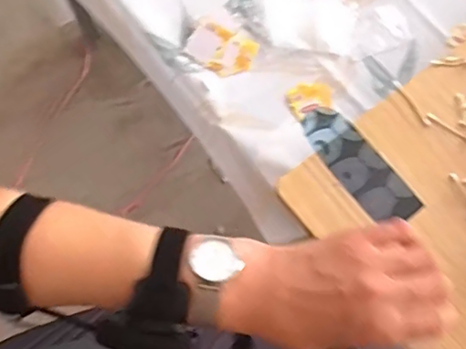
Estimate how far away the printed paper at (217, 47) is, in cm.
76.5
